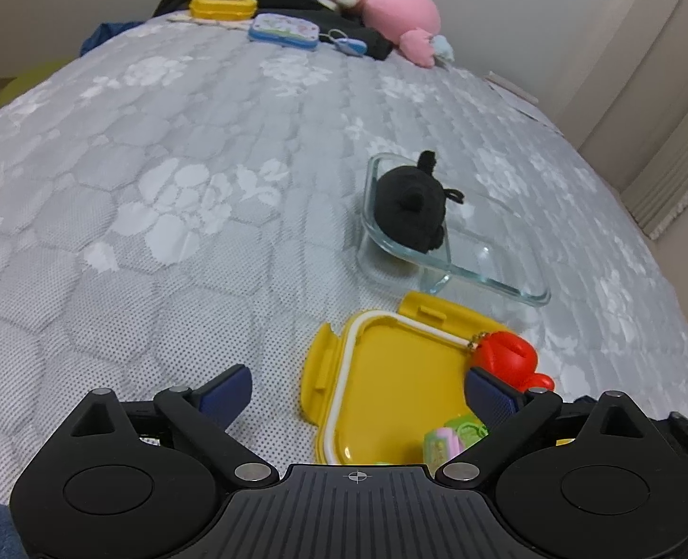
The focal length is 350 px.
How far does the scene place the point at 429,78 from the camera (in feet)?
2.694

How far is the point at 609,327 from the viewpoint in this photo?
0.395 m

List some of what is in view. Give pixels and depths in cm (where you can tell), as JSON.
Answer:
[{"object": "yellow box", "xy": [221, 6], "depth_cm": 60.0}, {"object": "red toy", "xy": [507, 357], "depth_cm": 23.0}, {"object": "clear glass container", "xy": [498, 283]}, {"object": "yellow lid", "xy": [394, 372], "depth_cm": 24.5}, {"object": "blue tin", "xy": [283, 31], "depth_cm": 60.6}, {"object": "pink plush", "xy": [394, 13], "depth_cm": 81.2}]

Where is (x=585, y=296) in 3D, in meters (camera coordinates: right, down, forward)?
(0.339, 0.023, 0.416)

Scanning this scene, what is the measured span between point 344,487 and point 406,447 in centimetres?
17.5

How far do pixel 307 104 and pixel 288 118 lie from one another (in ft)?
0.212

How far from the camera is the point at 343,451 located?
19.6 centimetres

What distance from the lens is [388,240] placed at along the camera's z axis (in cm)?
25.6

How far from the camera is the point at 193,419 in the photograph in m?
0.079

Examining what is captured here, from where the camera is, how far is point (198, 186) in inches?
11.56

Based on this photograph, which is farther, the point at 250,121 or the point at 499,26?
the point at 499,26

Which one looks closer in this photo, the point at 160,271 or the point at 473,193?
the point at 160,271

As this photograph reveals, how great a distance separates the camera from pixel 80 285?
19.8 centimetres

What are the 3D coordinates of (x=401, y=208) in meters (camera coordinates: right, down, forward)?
(0.046, -0.058, 0.279)

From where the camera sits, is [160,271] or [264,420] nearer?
[264,420]

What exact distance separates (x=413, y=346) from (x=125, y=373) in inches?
8.02

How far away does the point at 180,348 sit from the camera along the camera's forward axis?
0.202 meters

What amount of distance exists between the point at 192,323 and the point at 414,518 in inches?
7.92
